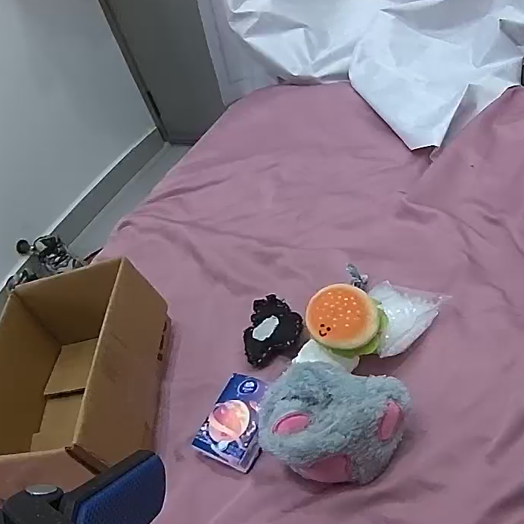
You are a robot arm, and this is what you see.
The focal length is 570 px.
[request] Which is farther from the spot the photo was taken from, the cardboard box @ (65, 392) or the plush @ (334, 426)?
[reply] the cardboard box
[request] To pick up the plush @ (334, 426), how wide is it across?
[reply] 98 millimeters
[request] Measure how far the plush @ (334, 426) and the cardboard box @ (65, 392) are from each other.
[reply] 329 millimeters
